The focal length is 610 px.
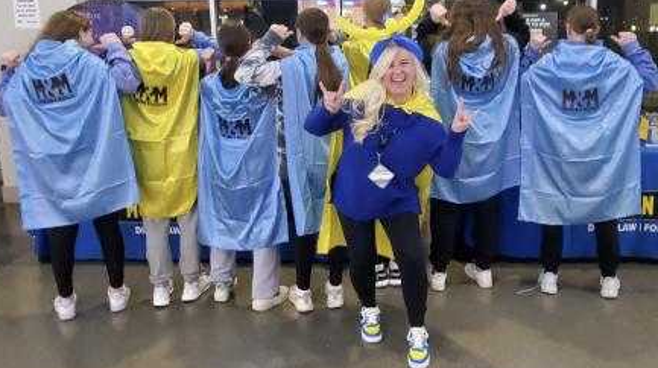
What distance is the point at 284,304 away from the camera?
3095mm

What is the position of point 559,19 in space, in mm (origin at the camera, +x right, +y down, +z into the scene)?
(2007, -1432, 5116)

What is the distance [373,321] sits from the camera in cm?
265

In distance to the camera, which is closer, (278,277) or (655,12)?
(278,277)

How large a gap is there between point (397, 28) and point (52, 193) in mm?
1707

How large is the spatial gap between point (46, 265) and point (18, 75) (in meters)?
1.45

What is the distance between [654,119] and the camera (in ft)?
10.6

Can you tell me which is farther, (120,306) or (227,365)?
(120,306)

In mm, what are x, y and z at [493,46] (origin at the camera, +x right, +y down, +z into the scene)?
(762, -638, 2762)

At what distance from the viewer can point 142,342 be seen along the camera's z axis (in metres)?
2.82

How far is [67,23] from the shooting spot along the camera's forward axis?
9.17 feet

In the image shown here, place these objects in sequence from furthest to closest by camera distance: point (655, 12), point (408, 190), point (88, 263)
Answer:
point (655, 12) → point (88, 263) → point (408, 190)

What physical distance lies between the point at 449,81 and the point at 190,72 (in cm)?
121

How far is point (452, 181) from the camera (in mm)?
2928

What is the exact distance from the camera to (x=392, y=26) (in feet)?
7.82

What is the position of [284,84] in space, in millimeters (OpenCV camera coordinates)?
(-189, -437, 2681)

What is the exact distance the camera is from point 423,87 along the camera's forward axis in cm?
233

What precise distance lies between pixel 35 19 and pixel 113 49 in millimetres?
2554

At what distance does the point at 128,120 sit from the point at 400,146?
4.53 ft

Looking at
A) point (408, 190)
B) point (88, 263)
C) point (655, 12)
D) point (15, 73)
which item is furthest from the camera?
point (655, 12)

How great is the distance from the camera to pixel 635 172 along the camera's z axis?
2.84m

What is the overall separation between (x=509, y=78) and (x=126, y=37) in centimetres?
189
